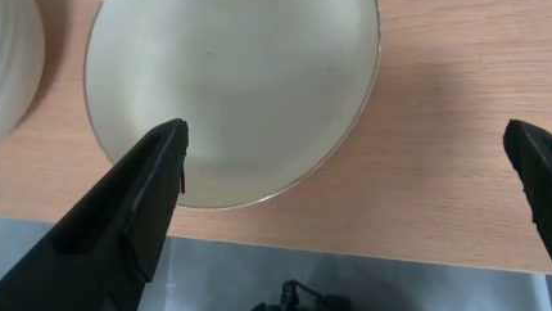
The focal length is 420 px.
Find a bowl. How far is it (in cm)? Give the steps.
Pixel: (235, 37)
Edges: (86, 59), (376, 59)
Size in pixels = 376 − 86 = 290 px
Actual size ≈ 13.8 cm
Depth = focal length × actual size / size in pixels = 420 × 13.8 / 290 = 20.0 cm
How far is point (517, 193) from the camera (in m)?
0.159
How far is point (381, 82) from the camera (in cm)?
18.3
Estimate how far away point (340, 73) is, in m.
0.188
